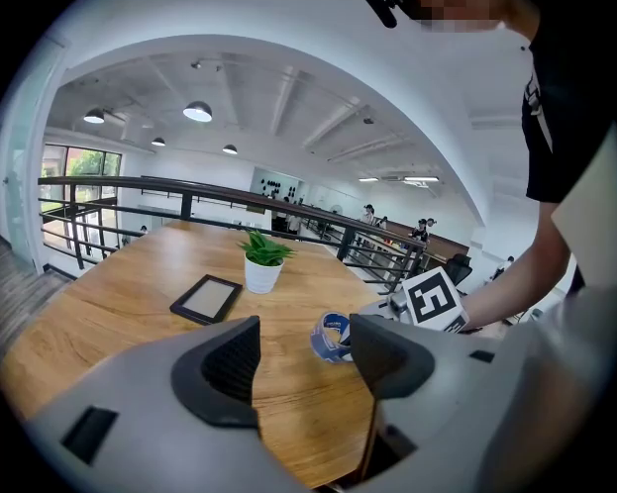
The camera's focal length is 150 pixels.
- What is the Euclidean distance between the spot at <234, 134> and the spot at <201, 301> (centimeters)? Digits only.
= 624.4
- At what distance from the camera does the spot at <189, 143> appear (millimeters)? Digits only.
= 3864
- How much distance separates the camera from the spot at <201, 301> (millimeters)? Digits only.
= 281
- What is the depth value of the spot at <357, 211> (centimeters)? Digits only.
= 613.6
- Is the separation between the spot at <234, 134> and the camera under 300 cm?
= no
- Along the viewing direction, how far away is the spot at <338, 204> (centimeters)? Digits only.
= 606.4
